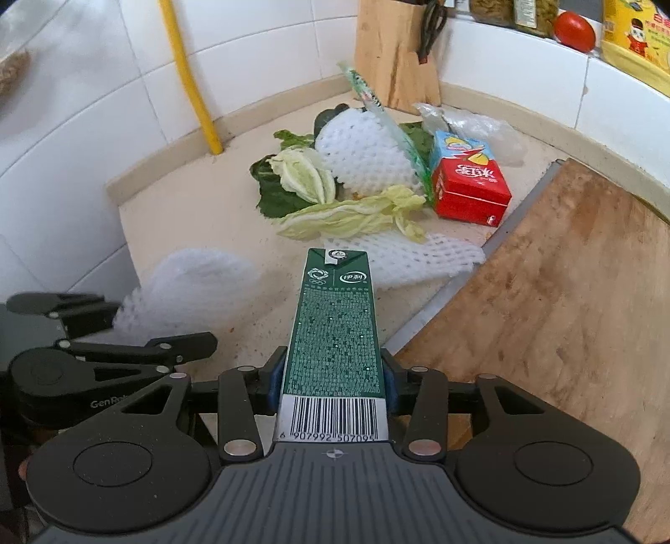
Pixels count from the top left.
Estimate the real-world distance between the green milk carton at (335, 334) and the surface at (479, 269).
(A) 8.9 inches (B) 5.8 inches (C) 13.6 inches (D) 3.8 inches
B
between the surface at (359, 309) and the surface at (479, 269) which is further from camera
(A) the surface at (359, 309) (B) the surface at (479, 269)
B
Tell me how far into the scene the surface at (439, 343) sits, measured from the camera.
(A) 46.8 inches (B) 25.0 inches (C) 7.1 inches (D) 13.3 inches
C
What depth would a depth sensor at the camera report for the surface at (286, 238)?
(A) 11.3 inches (B) 7.5 inches (C) 3.2 inches (D) 4.9 inches
A
Report the depth value at the green milk carton at (335, 334).
(A) 7.6 inches (B) 2.5 inches (C) 1.4 inches (D) 4.4 inches
D
The surface at (453, 125) is how far from the camera?
(A) 24.2 inches (B) 97.3 inches (C) 12.1 inches (D) 48.6 inches
C
